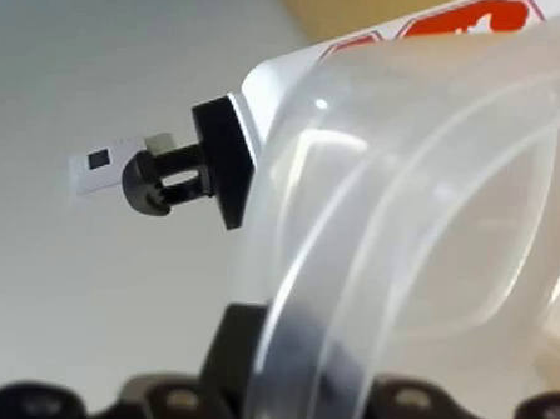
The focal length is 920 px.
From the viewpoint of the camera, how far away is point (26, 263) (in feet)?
2.692

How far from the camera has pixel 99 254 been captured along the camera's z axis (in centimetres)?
81.3

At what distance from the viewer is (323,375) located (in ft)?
0.467

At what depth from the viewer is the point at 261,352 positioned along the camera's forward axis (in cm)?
15.0

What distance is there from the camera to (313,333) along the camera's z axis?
142mm

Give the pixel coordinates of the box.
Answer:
(457, 125)

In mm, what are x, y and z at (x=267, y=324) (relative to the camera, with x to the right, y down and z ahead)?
(-2, 19, 153)

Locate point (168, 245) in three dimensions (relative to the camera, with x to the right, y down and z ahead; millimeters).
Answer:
(-98, 32, 807)

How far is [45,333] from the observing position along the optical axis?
28.88 inches

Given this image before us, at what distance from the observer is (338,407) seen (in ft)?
0.457

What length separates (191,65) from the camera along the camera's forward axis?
1.104 metres
